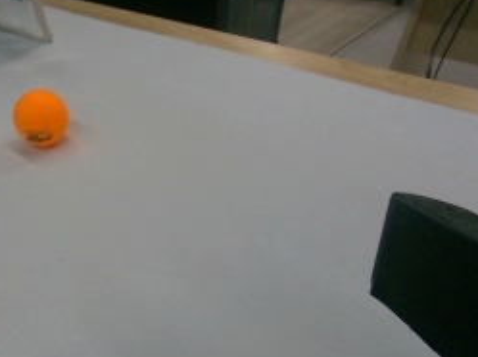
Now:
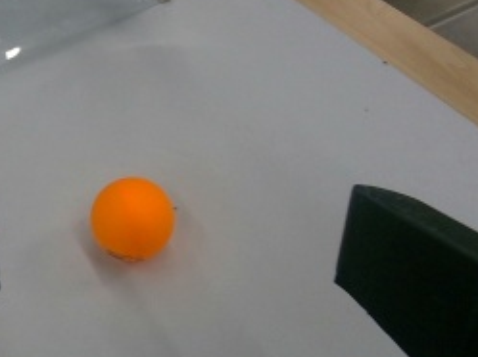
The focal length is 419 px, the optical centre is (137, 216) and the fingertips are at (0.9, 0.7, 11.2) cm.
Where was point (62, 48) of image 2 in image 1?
out of view
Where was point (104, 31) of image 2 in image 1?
[10, 62]
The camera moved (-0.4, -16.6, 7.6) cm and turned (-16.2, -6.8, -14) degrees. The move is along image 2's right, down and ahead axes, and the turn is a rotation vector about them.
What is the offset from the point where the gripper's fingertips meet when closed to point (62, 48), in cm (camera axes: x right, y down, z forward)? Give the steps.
In image 1: out of view, so can't triangulate
Depth ≈ 29.9 cm
Right of the camera = (x - centre x) × depth / focal length = (62 - 137) × 29.9 / 419 = -5.4 cm
Down from the camera = (y - centre y) × depth / focal length = (48 - 216) × 29.9 / 419 = -12.0 cm
Offset = (right, down, depth) - fingertips = (-5.4, -12.0, 29.9) - (0.9, 0.7, 11.2) = (-6.3, -12.7, 18.7) cm
Between the fingers? no
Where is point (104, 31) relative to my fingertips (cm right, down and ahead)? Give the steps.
In image 1: (10, 62)
Lens distortion: small
Corrected for the turn = (10, 62) rotated by (16.2, 6.8, 14) degrees = (108, -111)
Parallax in y = -111 - 31 = -142 px
Pixels from centre = -111 - 216 = -327 px
Depth = (focal length × move down - pixels from centre × move ahead) / parallax = (419 × (-16.6) - (-327) × 7.6) / (-142) = (-6955.4 - (-2485.2)) / (-142) = -4470.2 / (-142) = 31.5 cm
Right of the camera = (x - centre x) × depth / focal length = (104 - 137) × 31.5 / 419 = -2.5 cm
Down from the camera = (y - centre y) × depth / focal length = (31 - 216) × 31.5 / 419 = -13.9 cm
Offset = (right, down, depth) - fingertips = (-2.5, -13.9, 31.5) - (0.9, 0.7, 11.2) = (-3.4, -14.6, 20.3) cm
Between the fingers? no
